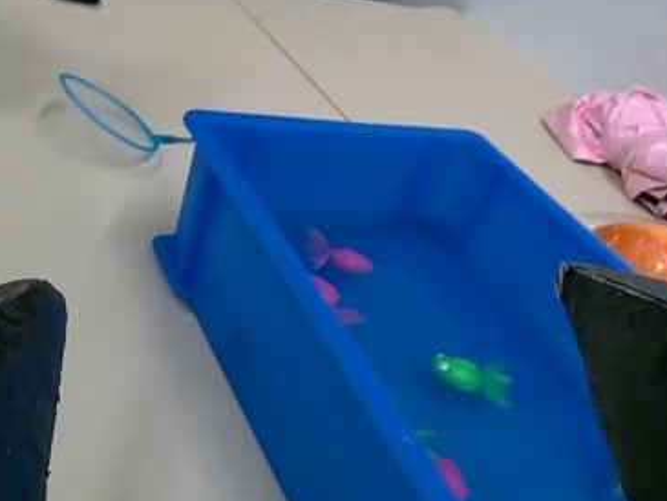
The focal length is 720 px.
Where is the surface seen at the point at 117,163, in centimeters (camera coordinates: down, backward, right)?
(-4.9, -39.4, -12.2)

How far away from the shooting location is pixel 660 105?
0.742 m

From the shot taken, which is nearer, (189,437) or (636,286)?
(636,286)

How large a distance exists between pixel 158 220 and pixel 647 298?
1.026ft

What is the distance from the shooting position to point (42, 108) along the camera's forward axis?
1.341 ft

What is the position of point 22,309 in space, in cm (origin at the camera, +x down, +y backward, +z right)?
(0.7, -8.2, -3.7)

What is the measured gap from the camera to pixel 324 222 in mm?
382

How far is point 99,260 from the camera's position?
1.088ft

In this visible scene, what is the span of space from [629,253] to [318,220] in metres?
0.207

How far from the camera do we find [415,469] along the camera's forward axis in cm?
20.8

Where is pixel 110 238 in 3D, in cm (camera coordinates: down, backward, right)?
(-0.6, -34.5, -11.0)

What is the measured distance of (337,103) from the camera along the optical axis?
596 mm

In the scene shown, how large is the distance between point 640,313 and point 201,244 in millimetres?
243

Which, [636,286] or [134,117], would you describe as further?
[134,117]

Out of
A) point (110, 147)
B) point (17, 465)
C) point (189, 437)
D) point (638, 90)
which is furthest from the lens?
point (638, 90)

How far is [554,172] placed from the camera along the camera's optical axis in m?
0.654

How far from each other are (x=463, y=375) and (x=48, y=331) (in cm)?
26.5

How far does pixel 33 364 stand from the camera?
82mm

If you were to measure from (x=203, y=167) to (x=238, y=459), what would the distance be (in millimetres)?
117

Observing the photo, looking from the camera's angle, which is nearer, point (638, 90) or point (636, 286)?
point (636, 286)

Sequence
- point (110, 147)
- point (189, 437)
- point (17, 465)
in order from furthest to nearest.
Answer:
point (110, 147) → point (189, 437) → point (17, 465)

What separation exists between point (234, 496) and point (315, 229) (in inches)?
6.19

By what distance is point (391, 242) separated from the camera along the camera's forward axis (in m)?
0.410
